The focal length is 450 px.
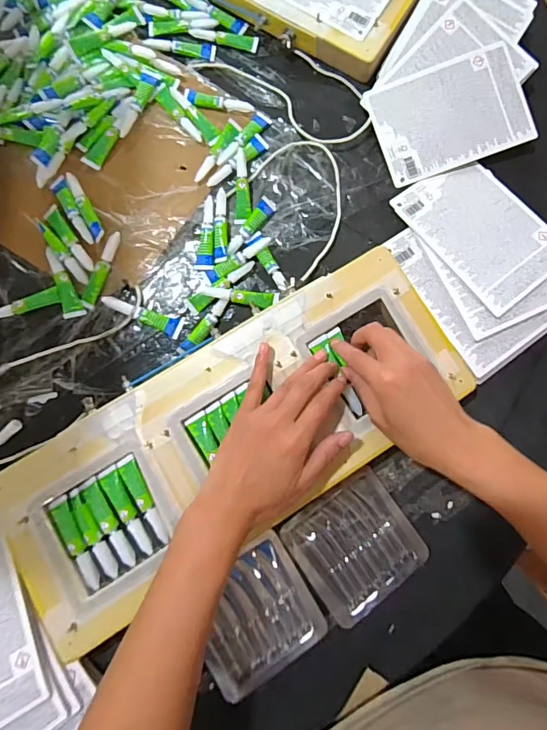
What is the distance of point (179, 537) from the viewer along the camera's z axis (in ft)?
1.26

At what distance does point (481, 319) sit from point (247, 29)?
43.7 cm

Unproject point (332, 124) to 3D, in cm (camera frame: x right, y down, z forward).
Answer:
(6.9, -28.0, 47.8)

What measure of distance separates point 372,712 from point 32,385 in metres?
0.43

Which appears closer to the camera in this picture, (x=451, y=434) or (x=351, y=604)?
(x=451, y=434)

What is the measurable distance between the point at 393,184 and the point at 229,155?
18.6 centimetres

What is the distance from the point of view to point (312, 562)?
18.12 inches

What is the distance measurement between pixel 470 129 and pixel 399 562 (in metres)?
0.45

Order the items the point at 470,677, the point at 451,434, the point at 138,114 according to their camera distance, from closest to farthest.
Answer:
the point at 451,434
the point at 470,677
the point at 138,114

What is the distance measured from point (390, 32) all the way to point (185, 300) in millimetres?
378

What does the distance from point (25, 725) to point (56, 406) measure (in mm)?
254

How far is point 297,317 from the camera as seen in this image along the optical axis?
0.44 metres

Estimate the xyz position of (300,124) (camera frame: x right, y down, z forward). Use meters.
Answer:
(0.032, -0.279, 0.478)

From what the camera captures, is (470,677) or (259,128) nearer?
(470,677)

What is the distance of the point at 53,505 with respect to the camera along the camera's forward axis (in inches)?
17.75

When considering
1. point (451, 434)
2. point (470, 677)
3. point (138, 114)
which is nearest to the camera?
point (451, 434)

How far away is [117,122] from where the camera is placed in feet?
1.56

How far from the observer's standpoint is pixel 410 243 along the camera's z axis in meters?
0.46

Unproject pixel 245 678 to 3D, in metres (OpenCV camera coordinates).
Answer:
(-0.019, 0.264, 0.460)

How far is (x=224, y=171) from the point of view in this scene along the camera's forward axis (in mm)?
474

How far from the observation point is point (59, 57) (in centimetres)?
48.0

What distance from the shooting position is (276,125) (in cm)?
48.2
